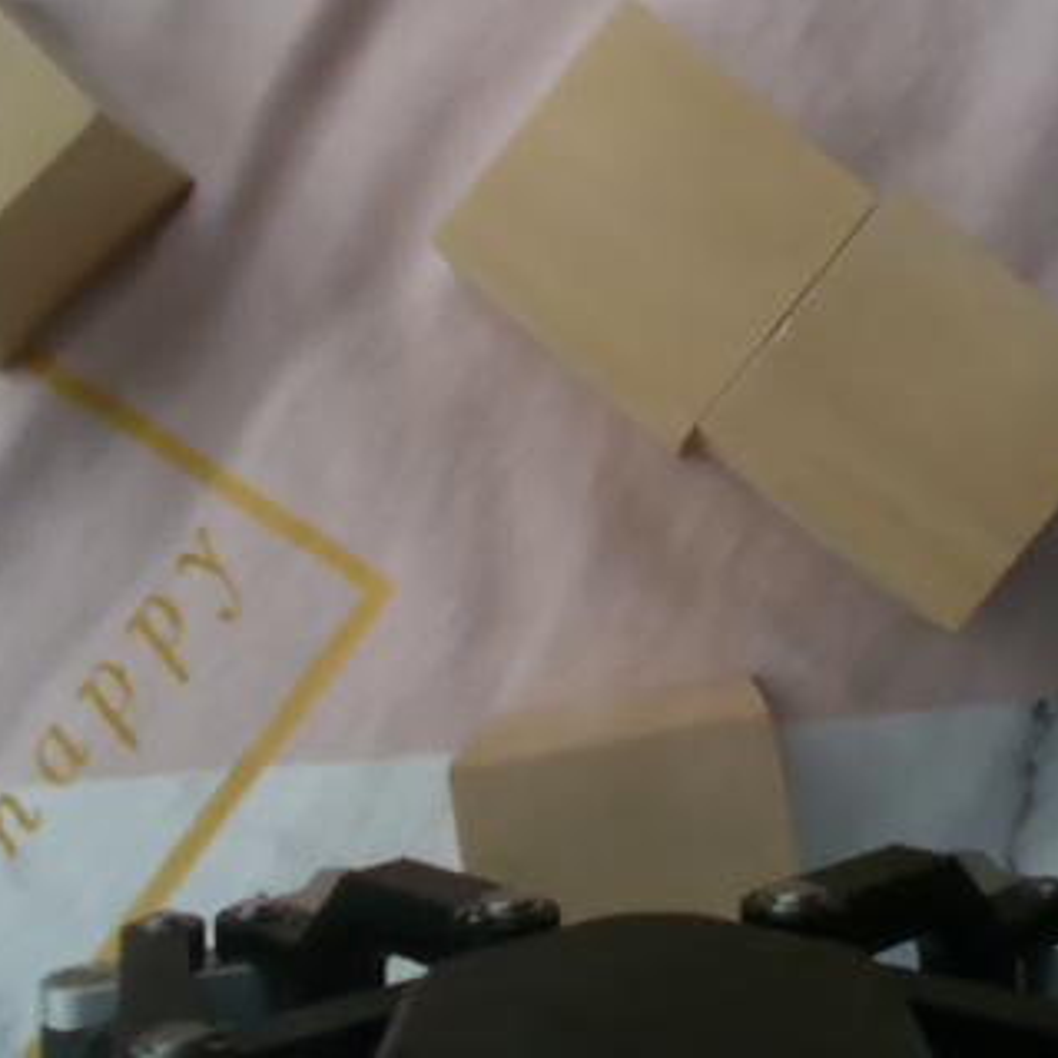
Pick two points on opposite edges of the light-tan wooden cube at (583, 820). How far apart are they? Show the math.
True span ≈ 5.8 cm
Endpoints: (458, 839), (783, 790)
Apparent span = √((783 - 458)² + (839 - 790)²) = 329 px
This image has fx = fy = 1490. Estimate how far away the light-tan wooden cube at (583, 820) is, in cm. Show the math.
Distance from the camera = focal length · true span / apparent span = 1490 · 5.8 / 329 = 26.3 cm
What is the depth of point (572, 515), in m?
0.33
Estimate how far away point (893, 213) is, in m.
0.27
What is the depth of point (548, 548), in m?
0.33
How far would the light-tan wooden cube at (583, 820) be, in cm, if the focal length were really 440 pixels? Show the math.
Distance from the camera = focal length · true span / apparent span = 440 · 5.8 / 329 = 7.8 cm
